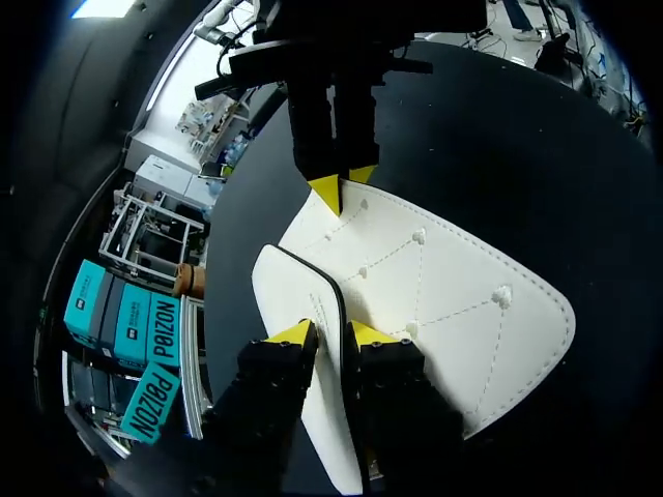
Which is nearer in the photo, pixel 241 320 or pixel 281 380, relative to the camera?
pixel 281 380

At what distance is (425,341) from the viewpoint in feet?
0.266

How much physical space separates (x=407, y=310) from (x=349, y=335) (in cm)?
2.9

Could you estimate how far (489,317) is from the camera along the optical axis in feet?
0.202

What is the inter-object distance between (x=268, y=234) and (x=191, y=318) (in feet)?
2.662

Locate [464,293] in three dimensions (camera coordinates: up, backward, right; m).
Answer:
(-0.018, -0.073, 0.052)

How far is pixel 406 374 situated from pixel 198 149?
18.663 ft

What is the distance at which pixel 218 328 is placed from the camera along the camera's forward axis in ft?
1.170

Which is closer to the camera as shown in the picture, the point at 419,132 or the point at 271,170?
the point at 419,132

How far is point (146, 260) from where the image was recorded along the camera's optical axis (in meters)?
2.211

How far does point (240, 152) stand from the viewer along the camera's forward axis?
10.733ft

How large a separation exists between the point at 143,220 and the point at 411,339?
4.174 meters

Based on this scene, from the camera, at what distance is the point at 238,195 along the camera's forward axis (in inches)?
19.58

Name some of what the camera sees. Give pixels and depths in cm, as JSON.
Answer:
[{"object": "bag", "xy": [445, 300], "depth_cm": 7.9}]

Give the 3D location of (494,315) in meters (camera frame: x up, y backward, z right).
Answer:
(-0.025, -0.060, 0.059)

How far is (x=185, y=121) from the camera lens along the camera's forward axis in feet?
12.253

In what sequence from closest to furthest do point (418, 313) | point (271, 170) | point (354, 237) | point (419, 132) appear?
point (418, 313), point (354, 237), point (419, 132), point (271, 170)

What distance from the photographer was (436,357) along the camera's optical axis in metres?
0.074
